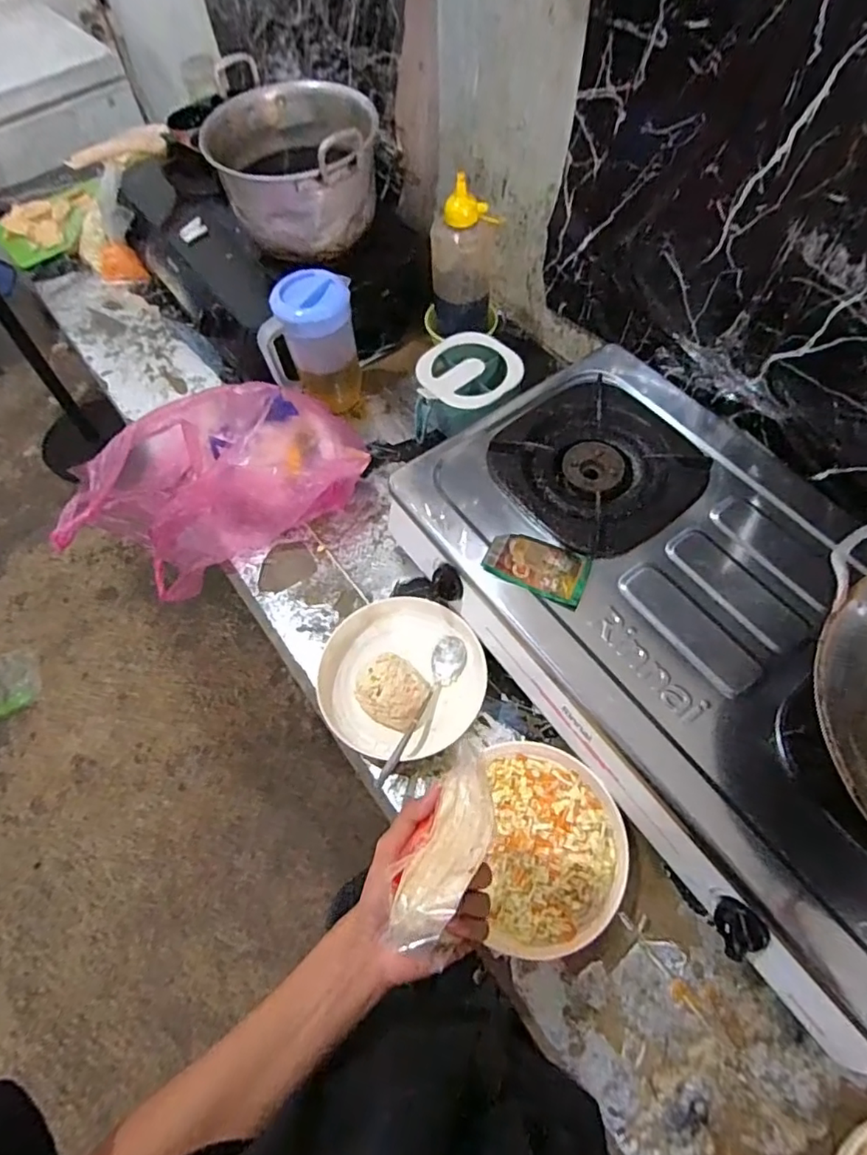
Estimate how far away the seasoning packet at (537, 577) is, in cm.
61.1
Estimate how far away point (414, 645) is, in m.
0.64
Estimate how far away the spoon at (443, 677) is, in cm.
65.3
